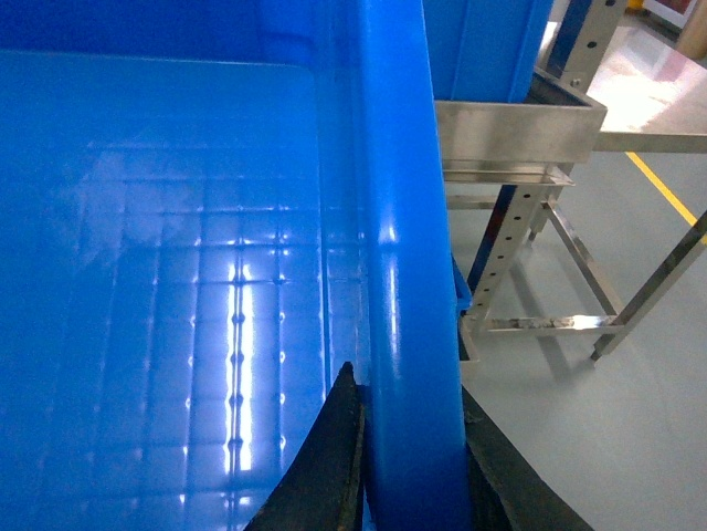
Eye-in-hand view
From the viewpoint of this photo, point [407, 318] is 0.08m away.
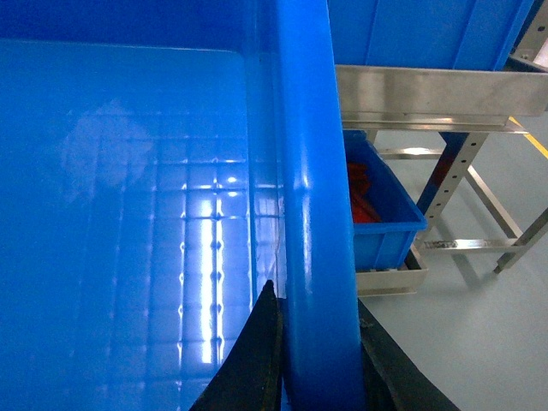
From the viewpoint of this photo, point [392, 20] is 0.47m away.
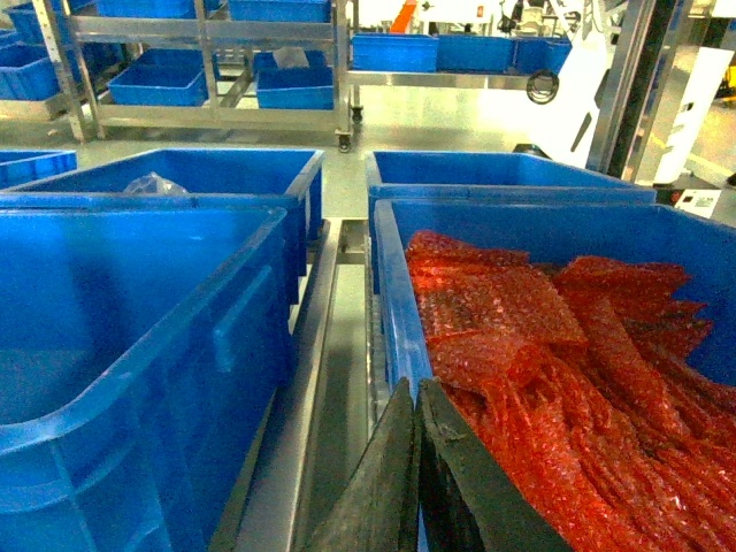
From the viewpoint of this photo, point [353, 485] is 0.07m away.
